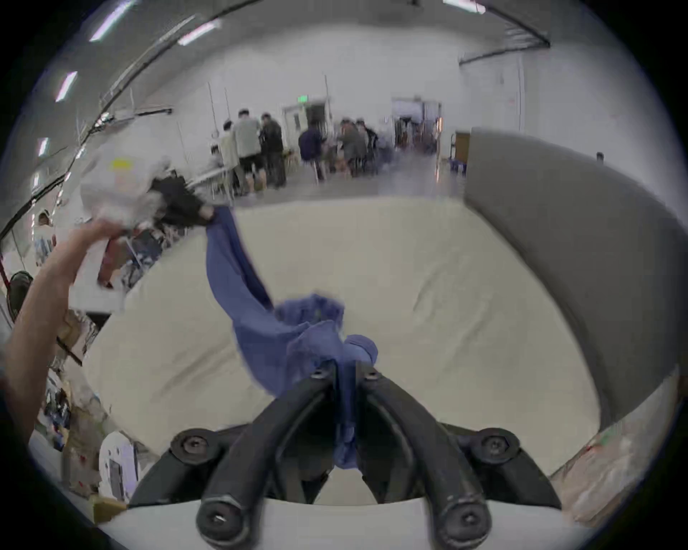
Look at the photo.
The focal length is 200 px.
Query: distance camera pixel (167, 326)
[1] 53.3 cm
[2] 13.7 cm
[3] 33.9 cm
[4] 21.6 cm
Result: [1]
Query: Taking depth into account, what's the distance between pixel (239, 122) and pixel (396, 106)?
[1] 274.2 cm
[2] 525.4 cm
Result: [2]
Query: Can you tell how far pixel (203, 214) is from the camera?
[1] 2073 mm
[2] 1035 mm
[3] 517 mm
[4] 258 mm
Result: [4]
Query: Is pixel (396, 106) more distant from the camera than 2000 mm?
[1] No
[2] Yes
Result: [2]
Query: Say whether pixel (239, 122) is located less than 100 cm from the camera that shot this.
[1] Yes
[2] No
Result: [2]
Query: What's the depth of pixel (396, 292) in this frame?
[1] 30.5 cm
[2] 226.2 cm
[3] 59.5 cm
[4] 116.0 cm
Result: [3]
